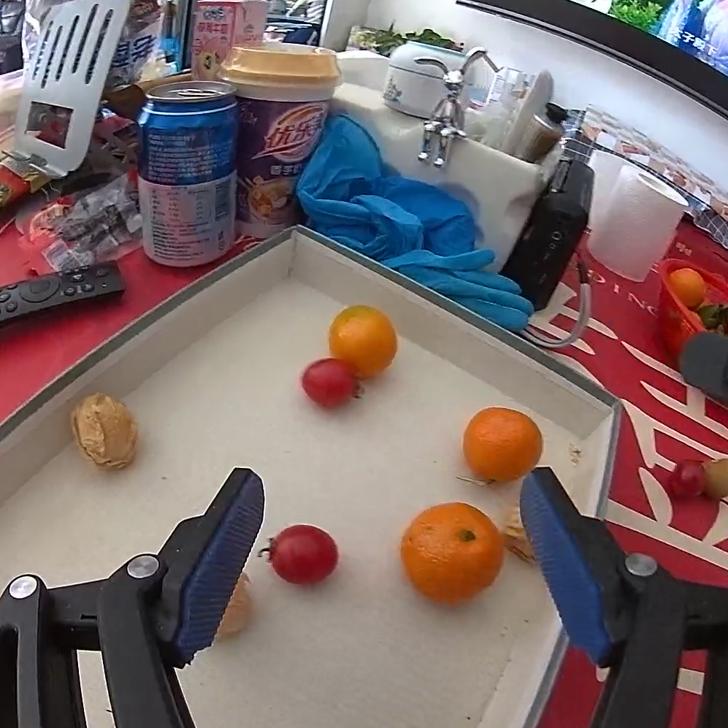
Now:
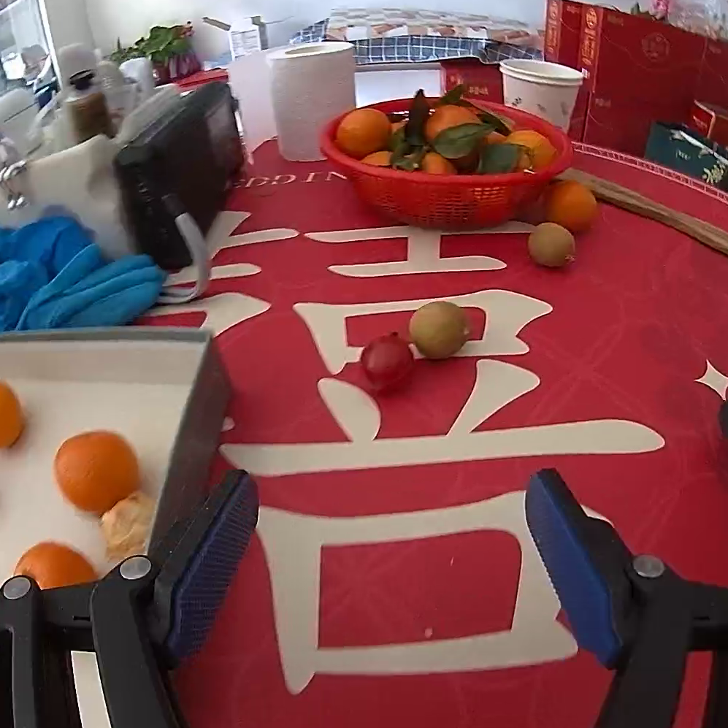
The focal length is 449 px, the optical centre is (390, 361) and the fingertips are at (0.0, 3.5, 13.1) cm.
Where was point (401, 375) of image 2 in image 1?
[695, 491]
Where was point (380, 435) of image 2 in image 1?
[671, 524]
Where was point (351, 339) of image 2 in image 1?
[658, 448]
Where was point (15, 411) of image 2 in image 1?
[392, 350]
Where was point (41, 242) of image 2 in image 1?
[430, 208]
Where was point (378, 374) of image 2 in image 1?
[683, 485]
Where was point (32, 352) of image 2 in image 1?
[412, 303]
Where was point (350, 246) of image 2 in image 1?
[650, 370]
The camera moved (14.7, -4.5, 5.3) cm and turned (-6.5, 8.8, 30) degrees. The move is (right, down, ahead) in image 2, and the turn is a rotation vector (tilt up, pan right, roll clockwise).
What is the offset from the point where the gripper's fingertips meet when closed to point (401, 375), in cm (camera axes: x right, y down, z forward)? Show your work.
Same point in image 1: (695, 491)
Lens distortion: too large to triangulate
Depth by eye ≈ 18.5 cm
Right of the camera = (x − centre x) × depth ÷ focal length = (401 − 390) × 18.5 ÷ 449 = 0.5 cm
Down from the camera = (y − centre y) × depth ÷ focal length = (375 − 361) × 18.5 ÷ 449 = 0.6 cm
Offset = (right, down, depth) − fingertips = (0.5, 0.6, 18.5) − (0.0, 3.5, 13.1) = (0.5, -2.9, 5.4) cm
Between the fingers? no
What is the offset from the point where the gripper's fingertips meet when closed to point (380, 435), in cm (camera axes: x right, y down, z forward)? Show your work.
Same point in image 1: (671, 524)
Lens distortion: too large to triangulate
Depth by eye ≈ 17.9 cm
Right of the camera = (x − centre x) × depth ÷ focal length = (380 − 390) × 17.9 ÷ 449 = -0.4 cm
Down from the camera = (y − centre y) × depth ÷ focal length = (435 − 361) × 17.9 ÷ 449 = 3.0 cm
Offset = (right, down, depth) − fingertips = (-0.4, 3.0, 17.9) − (0.0, 3.5, 13.1) = (-0.4, -0.5, 4.8) cm
Between the fingers? no
